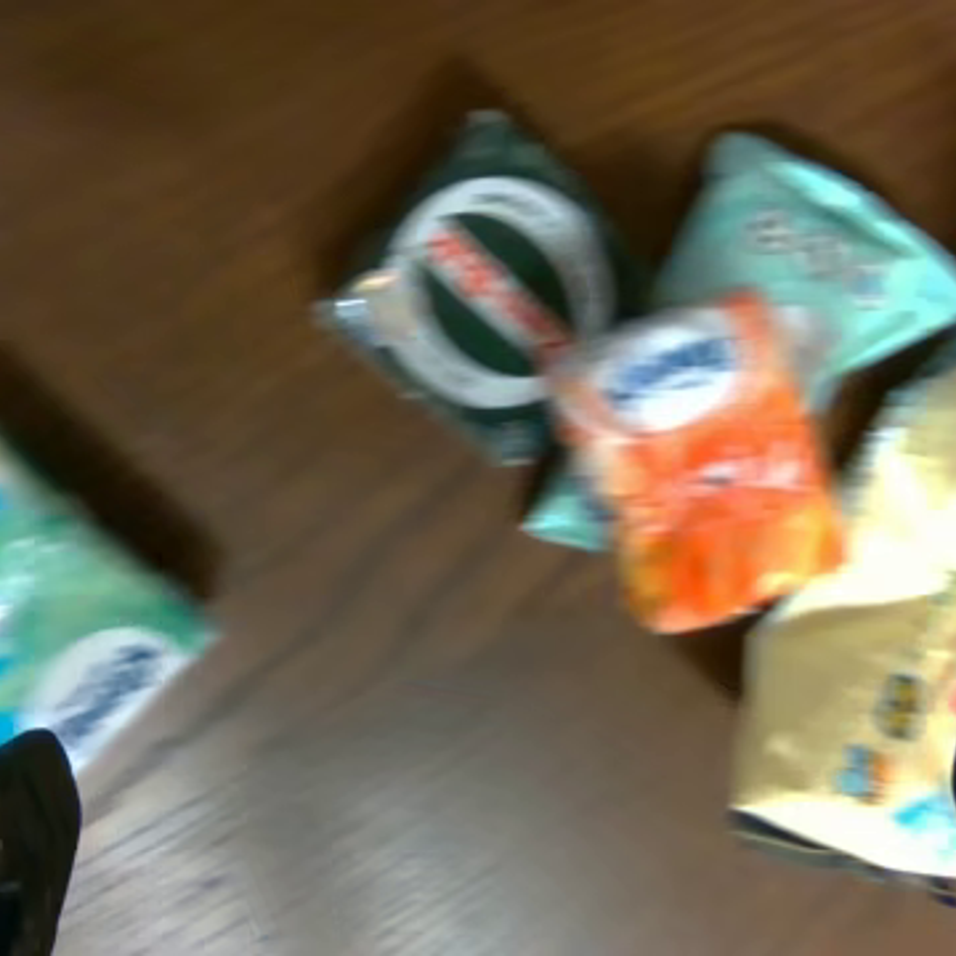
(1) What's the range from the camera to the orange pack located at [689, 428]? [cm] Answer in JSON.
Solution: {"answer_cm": 19.8}
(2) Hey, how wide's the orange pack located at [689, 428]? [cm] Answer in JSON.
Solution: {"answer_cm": 5.2}
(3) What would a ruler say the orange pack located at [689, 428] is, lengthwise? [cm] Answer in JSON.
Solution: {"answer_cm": 7.4}
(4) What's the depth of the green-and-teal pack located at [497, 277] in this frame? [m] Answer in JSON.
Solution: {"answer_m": 0.211}
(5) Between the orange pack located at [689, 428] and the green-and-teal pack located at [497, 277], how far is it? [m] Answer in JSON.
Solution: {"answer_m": 0.059}
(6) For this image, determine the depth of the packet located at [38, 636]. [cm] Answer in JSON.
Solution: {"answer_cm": 18.6}
